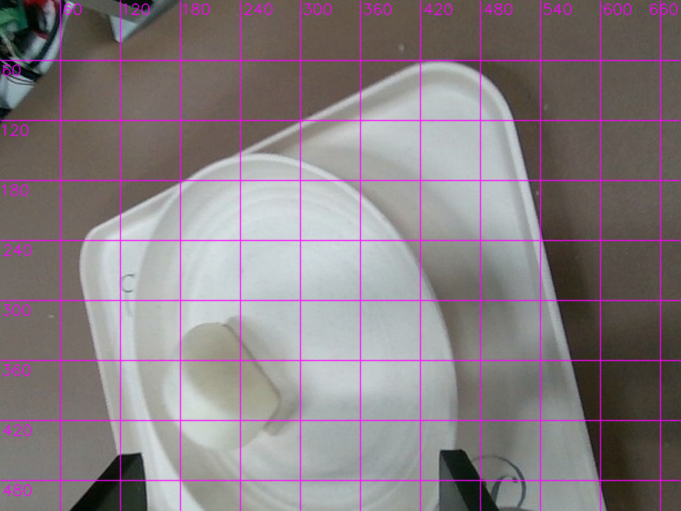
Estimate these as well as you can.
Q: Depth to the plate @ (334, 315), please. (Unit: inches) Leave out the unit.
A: 9.3
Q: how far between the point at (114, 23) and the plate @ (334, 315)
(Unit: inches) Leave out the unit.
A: 9.7
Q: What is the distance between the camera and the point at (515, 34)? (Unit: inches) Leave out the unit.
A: 7.3
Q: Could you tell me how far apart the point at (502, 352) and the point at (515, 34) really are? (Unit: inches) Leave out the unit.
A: 4.6
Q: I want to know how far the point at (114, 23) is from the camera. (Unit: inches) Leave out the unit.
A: 12.7
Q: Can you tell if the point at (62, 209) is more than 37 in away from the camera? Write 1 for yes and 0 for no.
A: 0
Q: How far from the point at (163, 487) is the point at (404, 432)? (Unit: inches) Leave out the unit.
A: 7.9
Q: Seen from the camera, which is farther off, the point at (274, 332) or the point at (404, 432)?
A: point at (274, 332)
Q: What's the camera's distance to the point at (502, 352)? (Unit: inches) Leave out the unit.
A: 7.6
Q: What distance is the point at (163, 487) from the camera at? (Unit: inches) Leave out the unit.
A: 12.9
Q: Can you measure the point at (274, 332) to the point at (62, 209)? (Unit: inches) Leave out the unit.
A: 9.1
